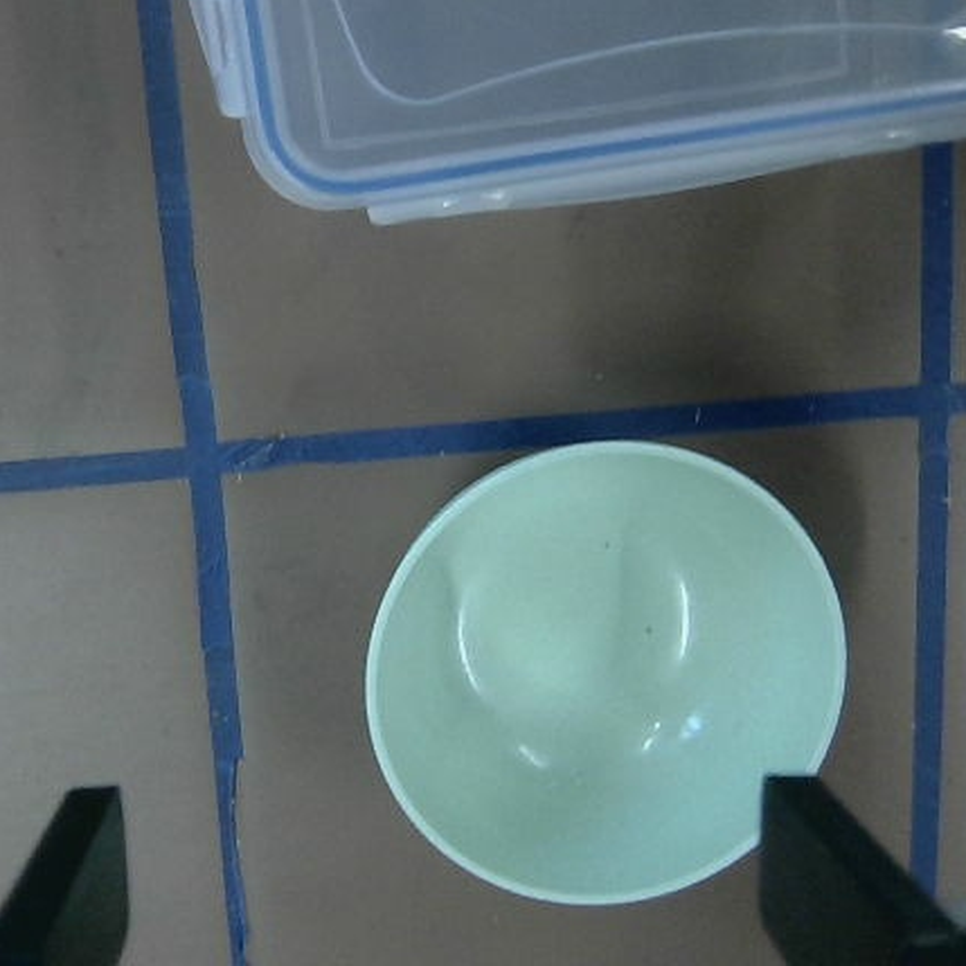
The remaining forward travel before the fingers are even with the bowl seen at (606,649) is 18 centimetres.
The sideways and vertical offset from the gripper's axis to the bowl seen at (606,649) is 7 centimetres right and 4 centimetres down.
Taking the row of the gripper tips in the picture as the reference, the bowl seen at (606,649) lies above it.
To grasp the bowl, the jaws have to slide right.
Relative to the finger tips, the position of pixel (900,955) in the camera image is lower.
